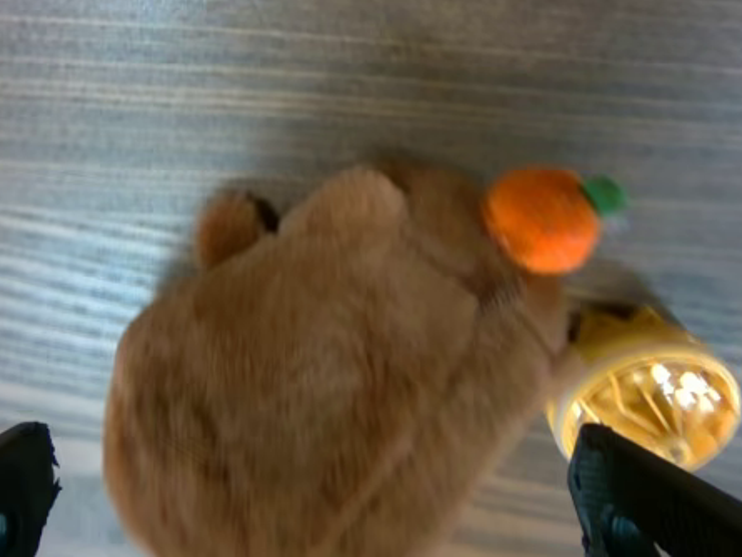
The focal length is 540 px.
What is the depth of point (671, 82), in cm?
13.6
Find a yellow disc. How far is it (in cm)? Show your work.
Location: (656, 389)
Endpoints: (580, 380), (739, 395)
Size in pixels = √((739 - 580)² + (395 - 380)²) = 160 px
Physical size ≈ 4.4 cm
Depth = focal length × physical size / size in pixels = 540 × 4.4 / 160 = 14.8 cm
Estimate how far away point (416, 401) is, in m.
0.10
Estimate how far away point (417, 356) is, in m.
0.10
